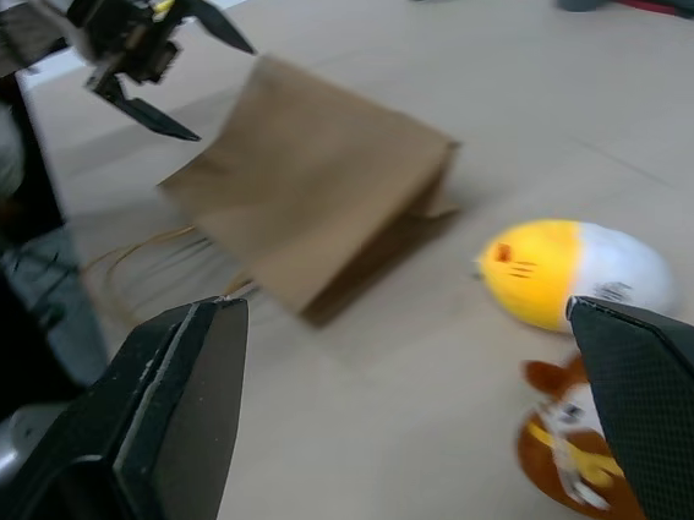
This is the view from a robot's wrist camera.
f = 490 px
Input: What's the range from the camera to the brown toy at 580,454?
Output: 17.6cm.
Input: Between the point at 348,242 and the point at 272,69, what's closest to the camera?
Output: The point at 348,242.
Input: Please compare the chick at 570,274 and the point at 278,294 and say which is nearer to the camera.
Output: The chick at 570,274.
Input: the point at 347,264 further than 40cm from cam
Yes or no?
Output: No.
